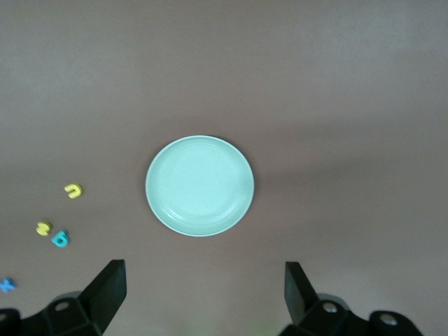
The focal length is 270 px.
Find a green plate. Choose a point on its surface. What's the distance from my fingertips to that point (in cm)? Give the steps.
Where the fingertips would meet: pixel (207, 267), depth ≈ 16.4 cm
Green plate: pixel (201, 185), depth ≈ 51.9 cm
Forward = object depth − fingertip depth = 51.9 − 16.4 = 35.5 cm
Right of the fingertips ≈ -3.6 cm
Down from the fingertips ≈ -2.9 cm
Straight-line distance = √(forward² + right² + down²) = √(35.5² + (-3.6)² + (-2.9)²) = 35.8 cm
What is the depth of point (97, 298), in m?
0.117
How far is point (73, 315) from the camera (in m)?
0.101
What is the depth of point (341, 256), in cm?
59.4
